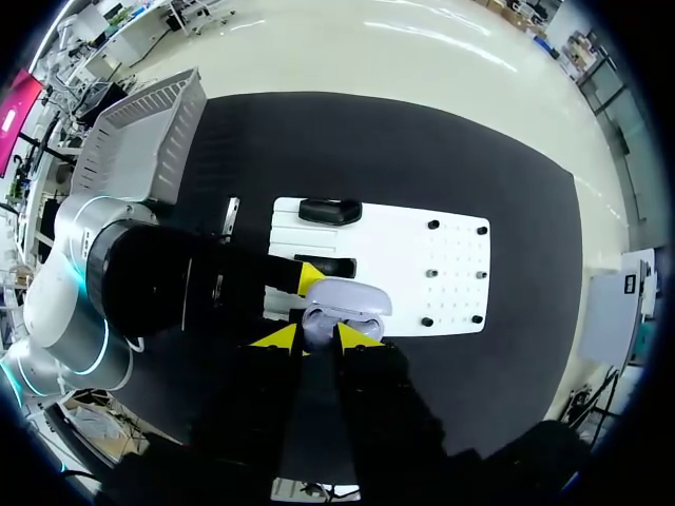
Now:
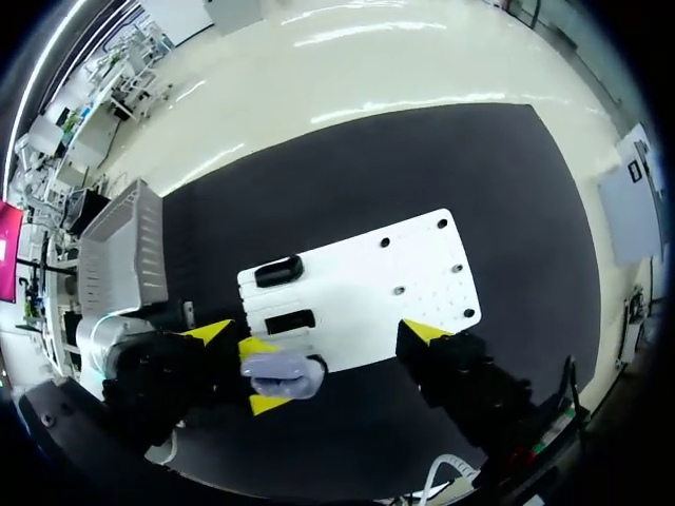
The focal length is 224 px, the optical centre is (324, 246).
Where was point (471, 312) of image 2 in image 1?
[479, 319]
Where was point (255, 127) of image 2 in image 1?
[304, 79]
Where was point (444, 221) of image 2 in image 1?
[484, 230]
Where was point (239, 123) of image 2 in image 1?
[289, 70]
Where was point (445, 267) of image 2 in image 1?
[472, 270]
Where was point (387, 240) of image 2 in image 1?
[436, 224]
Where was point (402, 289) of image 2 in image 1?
[435, 273]
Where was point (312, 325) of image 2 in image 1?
[348, 275]
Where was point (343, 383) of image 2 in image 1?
hidden
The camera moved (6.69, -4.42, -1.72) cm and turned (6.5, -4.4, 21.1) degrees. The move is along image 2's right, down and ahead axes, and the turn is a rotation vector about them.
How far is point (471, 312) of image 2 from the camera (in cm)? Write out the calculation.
Same point in image 1: (479, 319)
Lens distortion: too large to triangulate
Depth by eye ≈ 22.6 cm
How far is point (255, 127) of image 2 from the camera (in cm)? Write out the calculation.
Same point in image 1: (304, 79)
Lens distortion: too large to triangulate
Depth by eye ≈ 132.1 cm
